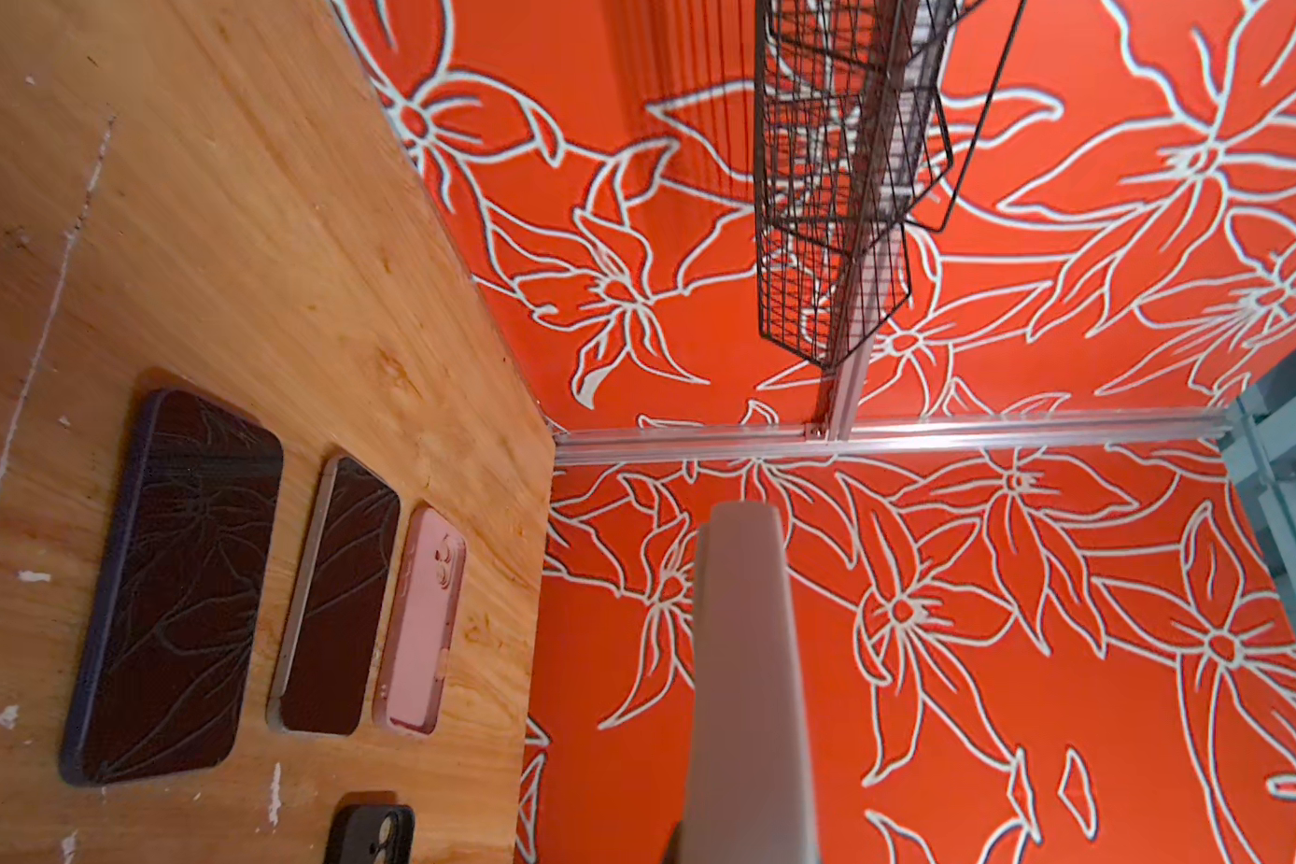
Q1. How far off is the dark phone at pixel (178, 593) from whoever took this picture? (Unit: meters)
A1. Roughly 0.265 m from the viewpoint.

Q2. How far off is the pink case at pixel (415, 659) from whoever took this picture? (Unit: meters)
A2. Roughly 0.455 m from the viewpoint.

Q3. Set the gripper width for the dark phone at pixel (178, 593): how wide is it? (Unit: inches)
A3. My estimate is 2.6 in.

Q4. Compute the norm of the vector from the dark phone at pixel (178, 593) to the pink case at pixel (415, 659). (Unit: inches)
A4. That's roughly 8.0 in.

